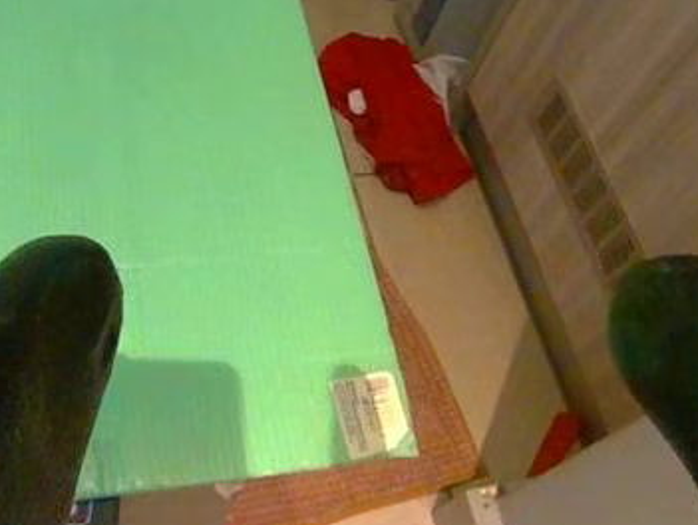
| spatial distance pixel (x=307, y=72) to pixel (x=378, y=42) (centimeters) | 72.1 |
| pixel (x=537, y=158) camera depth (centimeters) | 87.4 |
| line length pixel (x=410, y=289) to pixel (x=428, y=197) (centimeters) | 12.2 |
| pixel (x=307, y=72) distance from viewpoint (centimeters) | 34.2 |
